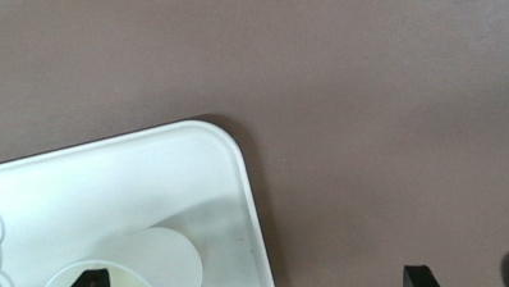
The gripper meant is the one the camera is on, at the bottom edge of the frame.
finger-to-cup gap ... 128 mm
